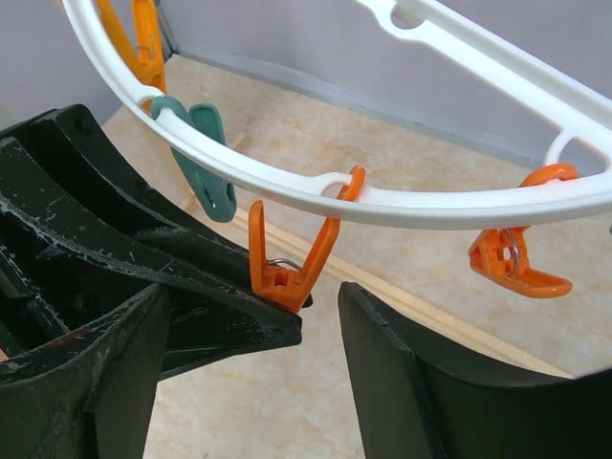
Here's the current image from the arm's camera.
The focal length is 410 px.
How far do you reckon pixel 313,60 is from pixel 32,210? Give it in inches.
25.9
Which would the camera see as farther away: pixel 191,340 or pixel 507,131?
pixel 507,131
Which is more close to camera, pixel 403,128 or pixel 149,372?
pixel 149,372
